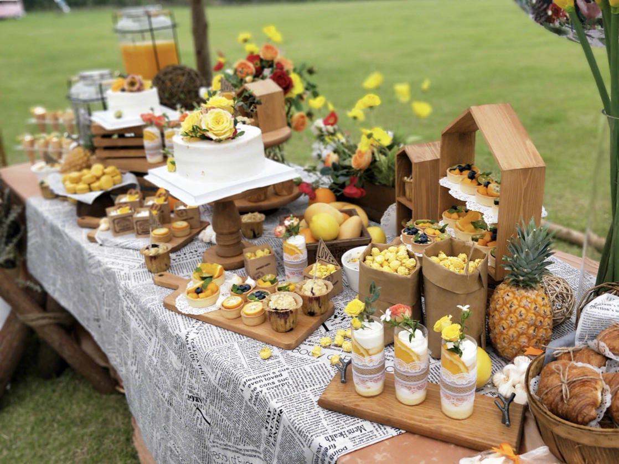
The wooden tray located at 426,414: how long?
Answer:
~0.34 metres
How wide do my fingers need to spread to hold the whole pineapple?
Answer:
~0.10 metres
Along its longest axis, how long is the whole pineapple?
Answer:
~0.26 metres
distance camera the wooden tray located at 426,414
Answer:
~1.45 metres
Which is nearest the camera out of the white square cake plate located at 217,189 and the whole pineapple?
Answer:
the whole pineapple
